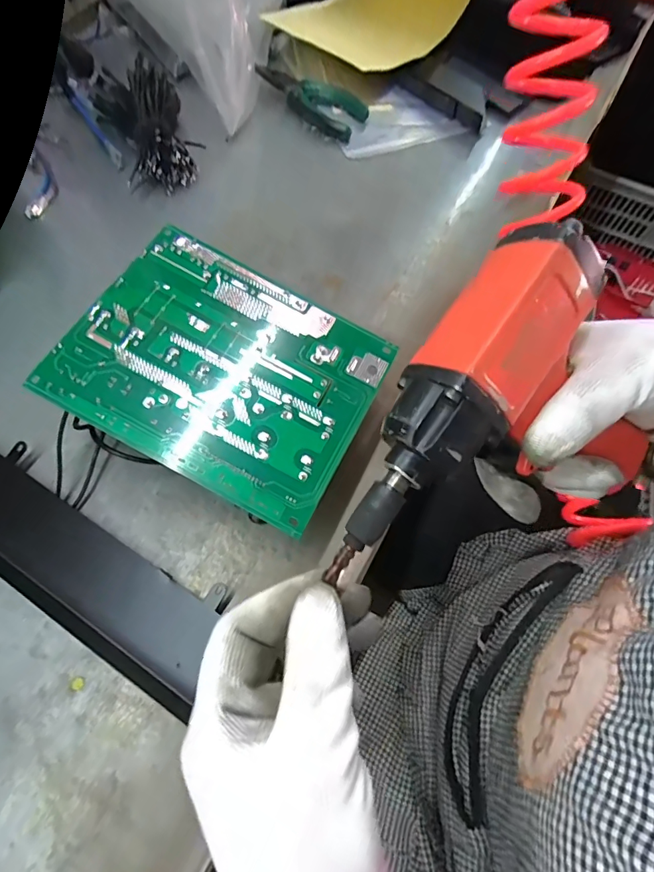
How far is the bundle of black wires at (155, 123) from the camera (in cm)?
45.9
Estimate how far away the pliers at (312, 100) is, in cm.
50.7
